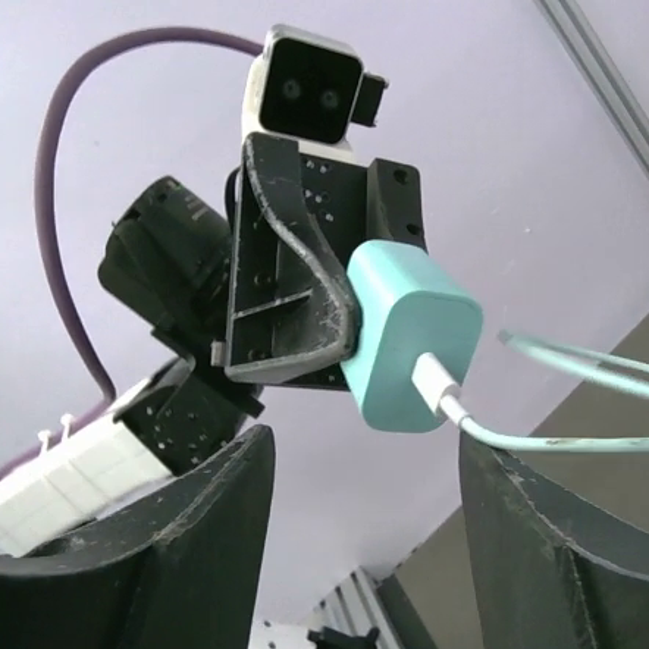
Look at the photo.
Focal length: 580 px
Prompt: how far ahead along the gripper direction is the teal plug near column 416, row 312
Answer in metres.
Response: Something like 0.020 m.

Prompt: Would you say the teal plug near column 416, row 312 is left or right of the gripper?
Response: I'd say right.

